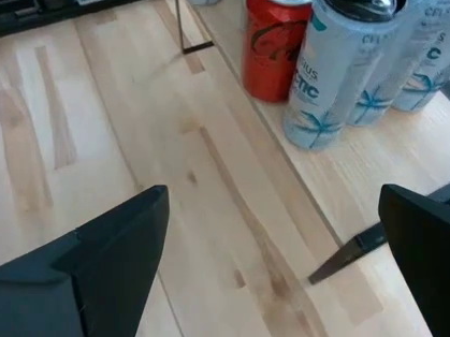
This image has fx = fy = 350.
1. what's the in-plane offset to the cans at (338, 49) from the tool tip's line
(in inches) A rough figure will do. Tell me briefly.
That's 2 inches right and 1 inch up.
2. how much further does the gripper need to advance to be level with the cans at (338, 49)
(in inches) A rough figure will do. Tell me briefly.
Looks like 5 inches.
